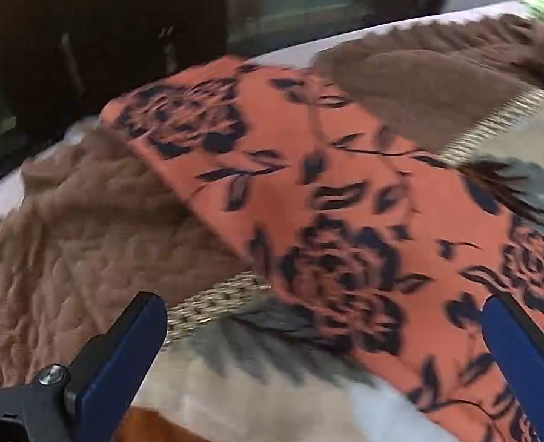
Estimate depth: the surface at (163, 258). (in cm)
approximately 18.2 cm
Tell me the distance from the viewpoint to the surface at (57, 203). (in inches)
approximately 7.1 in
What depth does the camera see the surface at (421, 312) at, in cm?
approximately 17.0 cm
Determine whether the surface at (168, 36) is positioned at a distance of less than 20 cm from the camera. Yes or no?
no
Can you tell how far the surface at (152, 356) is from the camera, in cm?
approximately 10.2 cm
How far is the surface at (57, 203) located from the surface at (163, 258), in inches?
approximately 2.7 in
